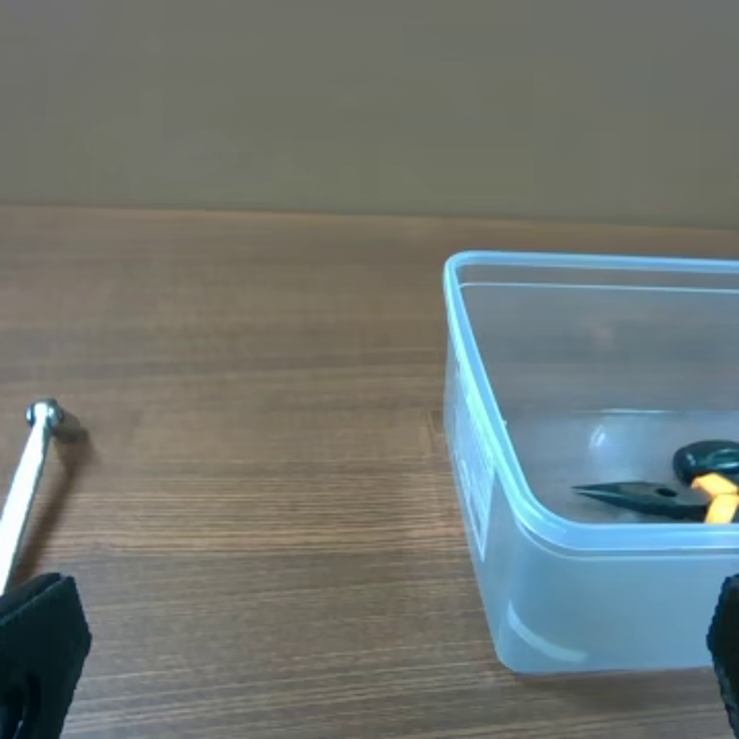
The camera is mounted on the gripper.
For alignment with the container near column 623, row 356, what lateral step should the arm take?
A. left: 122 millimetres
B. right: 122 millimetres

B. right: 122 millimetres

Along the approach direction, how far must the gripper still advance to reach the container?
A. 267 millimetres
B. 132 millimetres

A. 267 millimetres

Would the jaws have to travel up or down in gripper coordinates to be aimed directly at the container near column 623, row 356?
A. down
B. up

A. down

